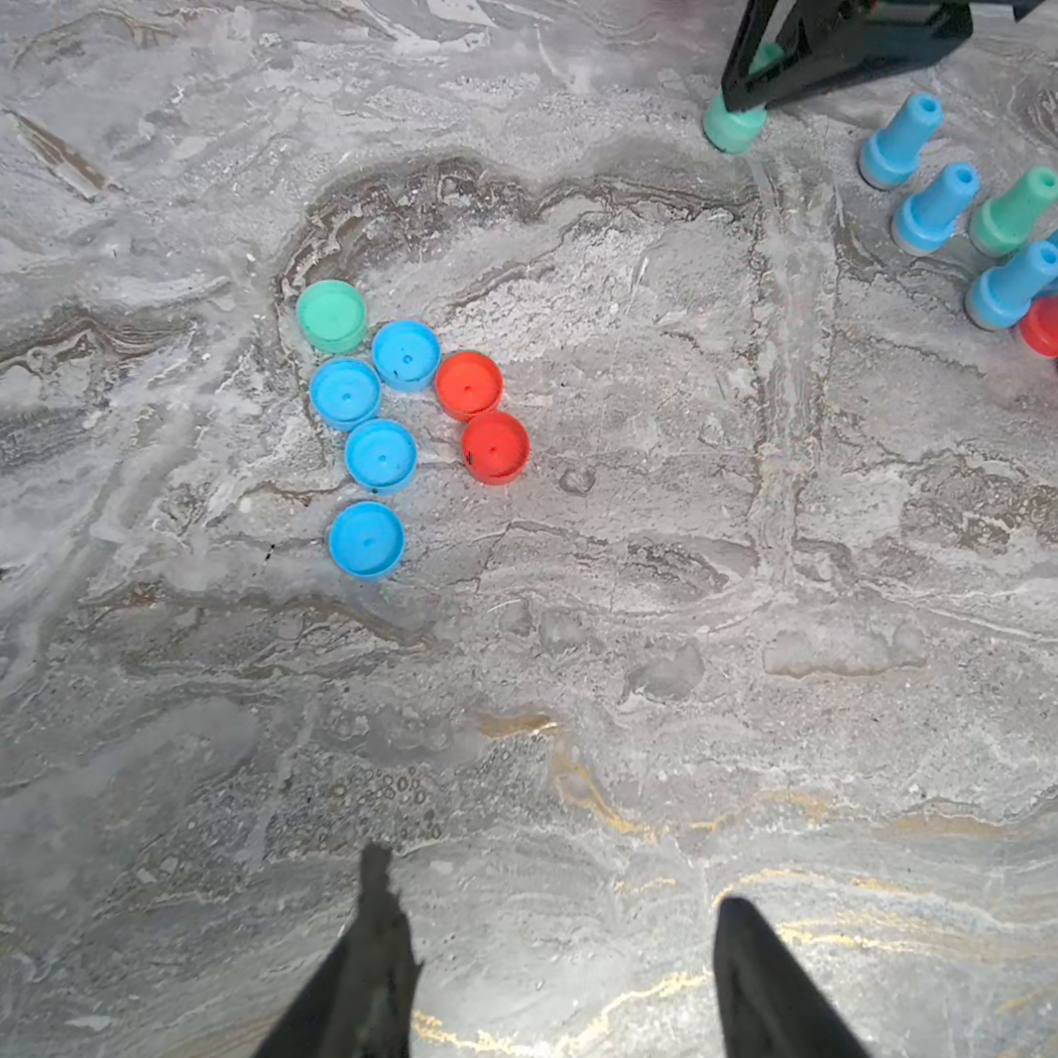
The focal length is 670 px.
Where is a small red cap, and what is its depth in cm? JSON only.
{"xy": [493, 435], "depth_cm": 25.7}
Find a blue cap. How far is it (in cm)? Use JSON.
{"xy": [368, 530], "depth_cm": 24.2}
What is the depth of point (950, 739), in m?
0.26
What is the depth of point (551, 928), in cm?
22.2
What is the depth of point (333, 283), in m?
0.26
